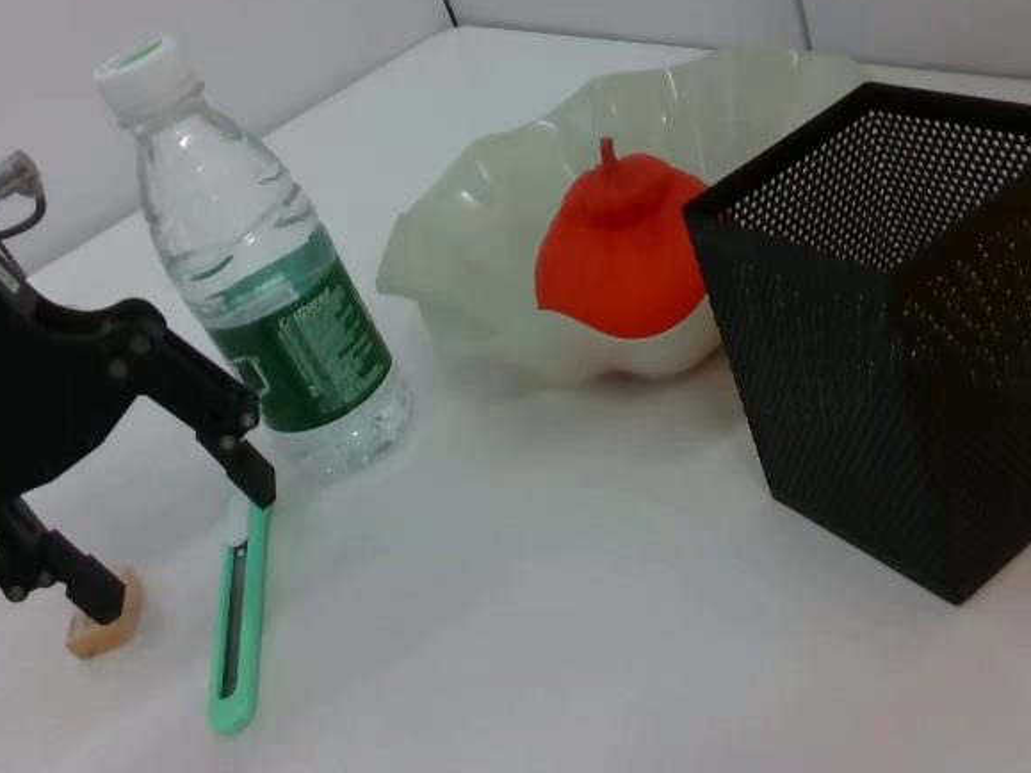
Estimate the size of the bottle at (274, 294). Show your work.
Actual span ≈ 17.9 cm
Opposite edges: (122, 54), (378, 457)
Apparent span = √((378 − 122)² + (457 − 54)²) = 477 px
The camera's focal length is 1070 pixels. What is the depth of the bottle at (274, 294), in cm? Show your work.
Depth = focal length × actual span ÷ apparent span = 1070 × 17.9 ÷ 477 = 40.2 cm
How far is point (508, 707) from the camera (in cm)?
31.8
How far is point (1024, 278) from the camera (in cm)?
25.4
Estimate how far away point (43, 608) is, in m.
0.447
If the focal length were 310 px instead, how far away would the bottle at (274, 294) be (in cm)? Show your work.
Depth = focal length × actual span ÷ apparent span = 310 × 17.9 ÷ 477 = 11.6 cm
